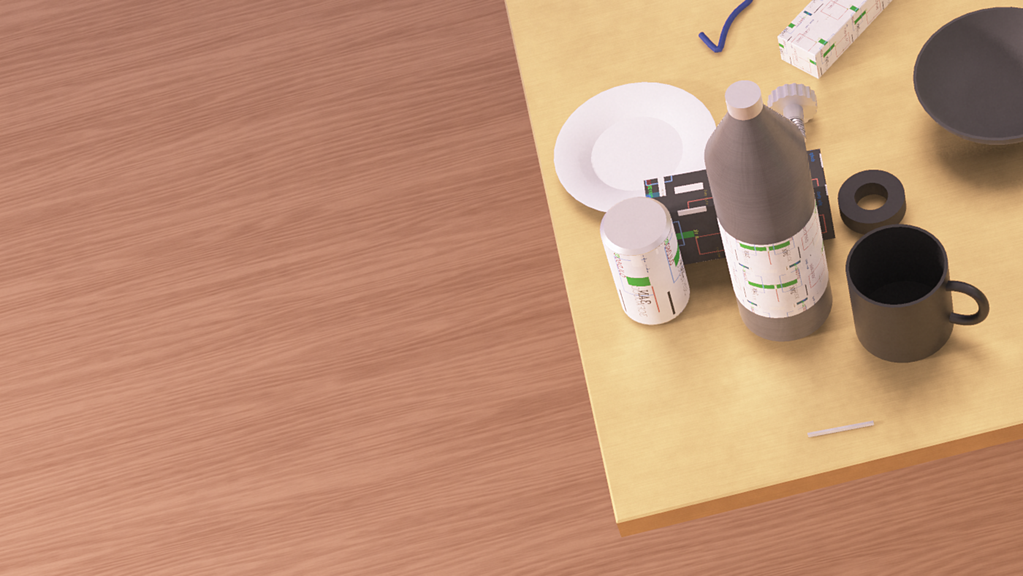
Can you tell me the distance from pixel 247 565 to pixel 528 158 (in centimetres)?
73.6

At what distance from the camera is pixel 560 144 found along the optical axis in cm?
242.4

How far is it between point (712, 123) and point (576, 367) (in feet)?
3.15

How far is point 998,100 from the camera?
235.5cm

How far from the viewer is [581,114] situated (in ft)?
8.01

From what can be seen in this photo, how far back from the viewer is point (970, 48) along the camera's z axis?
7.803 ft

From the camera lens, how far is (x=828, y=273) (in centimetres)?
223.6

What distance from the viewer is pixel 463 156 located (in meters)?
3.57

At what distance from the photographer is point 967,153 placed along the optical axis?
2332 millimetres

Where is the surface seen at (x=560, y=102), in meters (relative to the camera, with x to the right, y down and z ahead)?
(0.050, -0.189, 2.473)

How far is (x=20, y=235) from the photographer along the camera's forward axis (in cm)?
365.9

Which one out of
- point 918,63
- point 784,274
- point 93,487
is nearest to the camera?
point 784,274

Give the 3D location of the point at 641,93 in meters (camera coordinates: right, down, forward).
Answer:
(0.131, -0.196, 2.442)

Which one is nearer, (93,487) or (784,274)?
(784,274)

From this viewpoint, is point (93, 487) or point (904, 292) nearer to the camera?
point (904, 292)

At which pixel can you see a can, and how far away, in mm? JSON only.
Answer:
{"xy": [645, 260], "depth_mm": 2206}

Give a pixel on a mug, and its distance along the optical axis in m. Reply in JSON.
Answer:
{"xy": [905, 294], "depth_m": 2.250}

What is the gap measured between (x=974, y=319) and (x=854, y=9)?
1.276 feet

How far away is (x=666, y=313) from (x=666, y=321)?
1.1 cm
